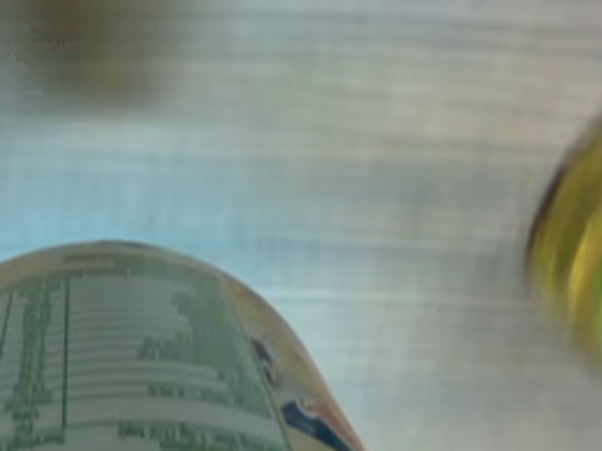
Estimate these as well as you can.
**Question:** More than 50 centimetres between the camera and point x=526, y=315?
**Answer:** no

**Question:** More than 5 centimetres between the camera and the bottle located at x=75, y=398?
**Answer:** yes

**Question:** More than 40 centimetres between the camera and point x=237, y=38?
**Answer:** no

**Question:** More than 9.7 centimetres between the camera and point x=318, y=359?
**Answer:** yes

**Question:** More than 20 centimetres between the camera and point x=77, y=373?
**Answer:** no

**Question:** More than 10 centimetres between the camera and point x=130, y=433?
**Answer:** no

